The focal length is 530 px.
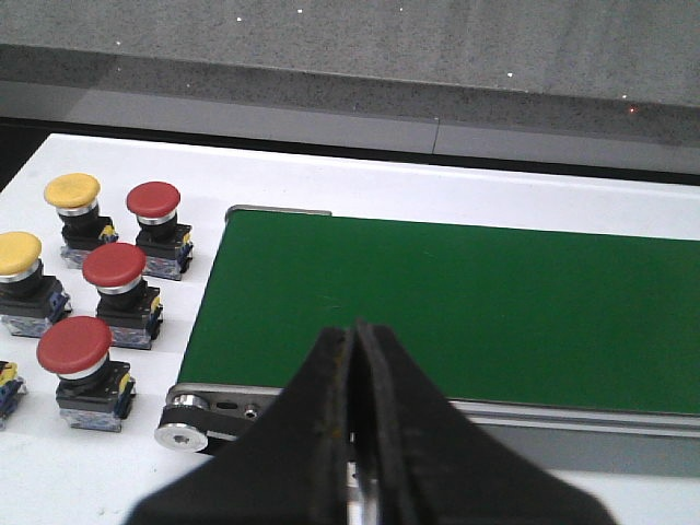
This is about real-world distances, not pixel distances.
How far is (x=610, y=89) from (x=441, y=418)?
54.3 cm

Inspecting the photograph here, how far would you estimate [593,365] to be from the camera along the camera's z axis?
1.049 feet

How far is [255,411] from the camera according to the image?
293 millimetres

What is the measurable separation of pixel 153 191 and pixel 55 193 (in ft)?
0.225

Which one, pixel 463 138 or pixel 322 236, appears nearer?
pixel 322 236

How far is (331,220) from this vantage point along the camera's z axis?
400 mm

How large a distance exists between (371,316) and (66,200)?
237 mm

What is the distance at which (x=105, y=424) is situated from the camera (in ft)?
1.100

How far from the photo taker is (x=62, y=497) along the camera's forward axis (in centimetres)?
31.1

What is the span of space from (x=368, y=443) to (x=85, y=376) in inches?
10.20

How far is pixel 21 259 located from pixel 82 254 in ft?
0.267

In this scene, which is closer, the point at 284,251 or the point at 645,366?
the point at 645,366

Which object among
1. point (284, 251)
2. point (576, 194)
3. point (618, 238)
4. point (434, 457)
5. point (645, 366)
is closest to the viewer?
point (434, 457)

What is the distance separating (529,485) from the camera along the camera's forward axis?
2.40 inches

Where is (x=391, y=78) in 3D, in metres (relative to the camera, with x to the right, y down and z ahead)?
(0.039, -0.154, 0.519)

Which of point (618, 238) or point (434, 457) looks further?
point (618, 238)

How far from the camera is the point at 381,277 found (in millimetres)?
362

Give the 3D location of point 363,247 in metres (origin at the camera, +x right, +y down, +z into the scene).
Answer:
(0.009, 0.007, 0.382)

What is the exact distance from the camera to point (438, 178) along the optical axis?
1.853ft

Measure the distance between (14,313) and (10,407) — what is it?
0.208 feet

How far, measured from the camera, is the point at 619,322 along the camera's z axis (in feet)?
1.135

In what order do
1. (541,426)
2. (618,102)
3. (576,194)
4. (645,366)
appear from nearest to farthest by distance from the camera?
(541,426), (645,366), (618,102), (576,194)

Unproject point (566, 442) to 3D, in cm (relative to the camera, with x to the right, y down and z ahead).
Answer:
(12.6, 12.0, 31.8)
